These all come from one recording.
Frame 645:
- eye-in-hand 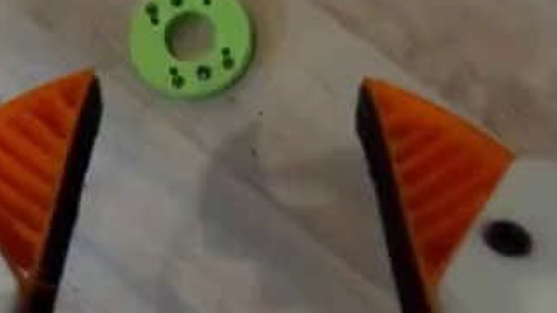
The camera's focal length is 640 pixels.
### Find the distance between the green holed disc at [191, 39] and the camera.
47.3cm

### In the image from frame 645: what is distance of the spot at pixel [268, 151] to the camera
47.7cm

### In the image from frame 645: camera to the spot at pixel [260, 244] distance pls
47.6cm

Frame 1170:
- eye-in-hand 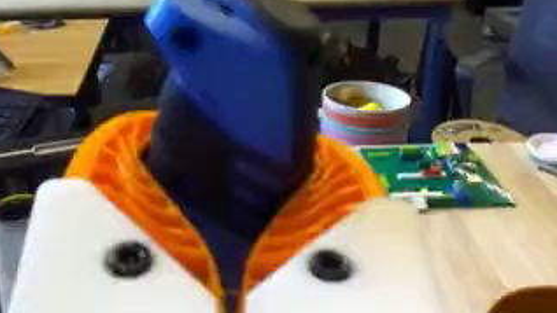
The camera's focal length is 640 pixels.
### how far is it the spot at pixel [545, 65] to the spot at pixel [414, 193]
105.0cm

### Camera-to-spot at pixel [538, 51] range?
175.5cm

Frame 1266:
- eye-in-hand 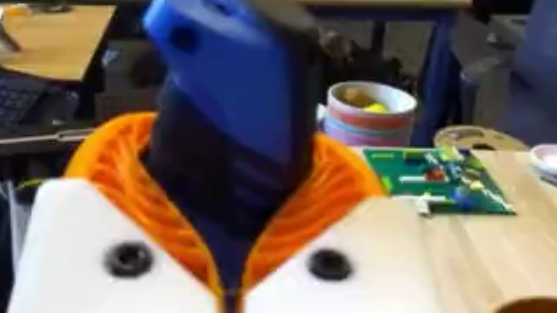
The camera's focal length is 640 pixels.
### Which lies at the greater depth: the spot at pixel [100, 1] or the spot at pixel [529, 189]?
the spot at pixel [100, 1]

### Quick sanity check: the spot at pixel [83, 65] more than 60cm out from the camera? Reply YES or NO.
YES

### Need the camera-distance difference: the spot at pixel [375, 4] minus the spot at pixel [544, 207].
88.2cm

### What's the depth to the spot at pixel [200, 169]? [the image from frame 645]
47.5cm

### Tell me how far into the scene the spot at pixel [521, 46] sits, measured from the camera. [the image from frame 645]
48.2cm

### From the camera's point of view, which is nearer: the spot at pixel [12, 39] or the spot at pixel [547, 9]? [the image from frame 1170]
the spot at pixel [12, 39]

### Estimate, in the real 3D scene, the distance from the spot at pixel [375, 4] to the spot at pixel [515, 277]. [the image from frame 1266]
116.3cm

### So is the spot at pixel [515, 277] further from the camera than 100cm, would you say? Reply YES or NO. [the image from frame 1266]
NO

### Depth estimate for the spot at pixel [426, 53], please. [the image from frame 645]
48.1cm

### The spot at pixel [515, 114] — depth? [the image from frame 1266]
178.4cm

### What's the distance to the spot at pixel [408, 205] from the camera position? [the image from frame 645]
18.7cm

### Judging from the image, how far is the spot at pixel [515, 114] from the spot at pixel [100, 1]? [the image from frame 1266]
114.4cm

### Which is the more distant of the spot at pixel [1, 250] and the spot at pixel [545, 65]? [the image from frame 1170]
the spot at pixel [545, 65]

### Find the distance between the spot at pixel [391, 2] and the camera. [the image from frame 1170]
180.8cm

